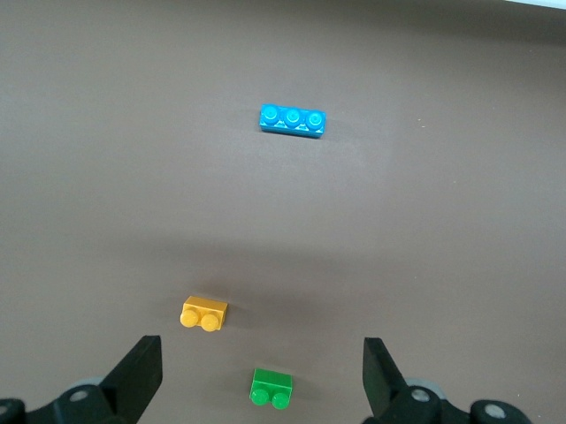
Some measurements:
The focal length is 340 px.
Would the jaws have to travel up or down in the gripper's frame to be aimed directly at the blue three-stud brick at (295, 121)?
For pointing at the blue three-stud brick at (295, 121), the required vertical shift in the tool frame is up.

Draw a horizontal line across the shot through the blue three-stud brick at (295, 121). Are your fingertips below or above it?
The fingertips appear below the blue three-stud brick at (295, 121) in the shot.

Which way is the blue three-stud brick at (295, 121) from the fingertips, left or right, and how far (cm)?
That's 2.4 cm right.

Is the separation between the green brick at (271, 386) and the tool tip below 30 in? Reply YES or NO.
YES

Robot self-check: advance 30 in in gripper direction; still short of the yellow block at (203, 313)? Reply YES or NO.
NO

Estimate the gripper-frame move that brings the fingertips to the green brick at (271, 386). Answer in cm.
The hand-frame displacement from the fingertips to the green brick at (271, 386) is 1.2 cm left, 23.5 cm down and 34.7 cm forward.

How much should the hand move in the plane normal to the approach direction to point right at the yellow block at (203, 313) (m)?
The sideways and vertical offset from the gripper's axis to the yellow block at (203, 313) is 0.114 m left and 0.116 m down.

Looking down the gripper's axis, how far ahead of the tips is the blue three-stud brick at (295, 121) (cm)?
The blue three-stud brick at (295, 121) is 33.9 cm ahead.

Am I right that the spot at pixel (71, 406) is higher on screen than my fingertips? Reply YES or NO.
NO.

